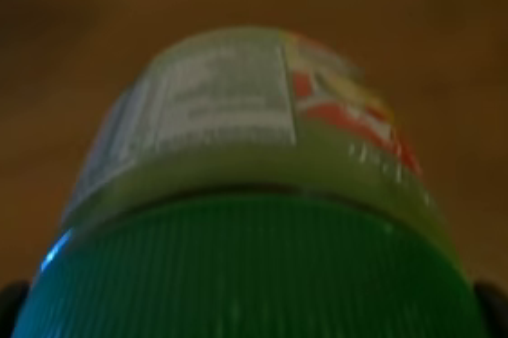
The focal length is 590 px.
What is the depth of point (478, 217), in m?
0.277
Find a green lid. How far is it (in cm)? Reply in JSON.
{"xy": [235, 286], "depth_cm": 6.2}
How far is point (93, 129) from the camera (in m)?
0.279
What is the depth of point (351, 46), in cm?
29.5
